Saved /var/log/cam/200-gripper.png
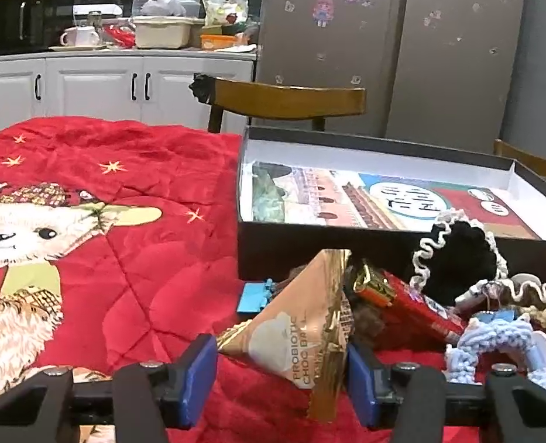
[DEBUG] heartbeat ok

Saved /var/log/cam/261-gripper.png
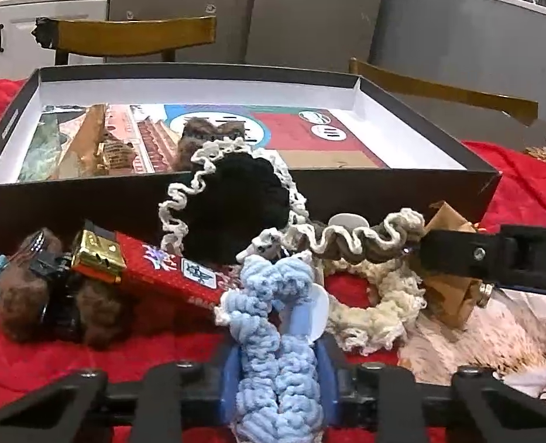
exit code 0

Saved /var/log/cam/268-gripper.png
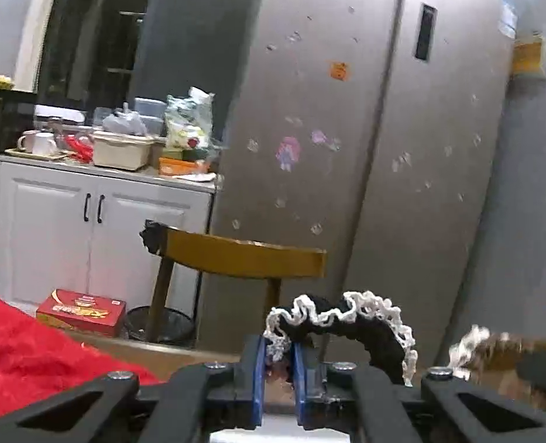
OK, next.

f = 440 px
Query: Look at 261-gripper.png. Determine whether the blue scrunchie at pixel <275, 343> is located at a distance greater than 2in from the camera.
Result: yes
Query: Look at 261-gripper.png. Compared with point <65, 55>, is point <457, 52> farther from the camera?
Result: yes
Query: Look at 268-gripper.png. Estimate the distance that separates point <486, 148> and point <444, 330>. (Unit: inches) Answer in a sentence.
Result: I get 27.6in.
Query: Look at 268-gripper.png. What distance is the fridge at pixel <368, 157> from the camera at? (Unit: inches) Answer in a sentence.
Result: It's 54.5in away.
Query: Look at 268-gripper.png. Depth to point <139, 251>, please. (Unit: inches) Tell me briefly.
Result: About 66.6in from the camera.
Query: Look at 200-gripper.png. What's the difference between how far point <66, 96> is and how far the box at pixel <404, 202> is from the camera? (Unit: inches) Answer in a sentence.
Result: It's 51.9in farther away.
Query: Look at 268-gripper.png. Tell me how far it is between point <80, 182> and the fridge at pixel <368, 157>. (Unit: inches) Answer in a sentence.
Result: That's roughly 42.9in.
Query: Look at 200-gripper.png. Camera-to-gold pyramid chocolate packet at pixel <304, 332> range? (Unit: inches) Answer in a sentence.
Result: It's 5.5in away.
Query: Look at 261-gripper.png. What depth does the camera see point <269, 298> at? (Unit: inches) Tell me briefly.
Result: Roughly 5.5in from the viewpoint.
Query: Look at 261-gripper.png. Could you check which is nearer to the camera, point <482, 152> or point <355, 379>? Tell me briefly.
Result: Closer: point <355, 379>
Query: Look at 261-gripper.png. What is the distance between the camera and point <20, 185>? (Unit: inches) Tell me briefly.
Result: Looks like 6.9in.
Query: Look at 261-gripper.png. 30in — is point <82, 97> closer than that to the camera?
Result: yes
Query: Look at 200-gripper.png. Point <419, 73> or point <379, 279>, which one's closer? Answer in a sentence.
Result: Point <379, 279> is closer.
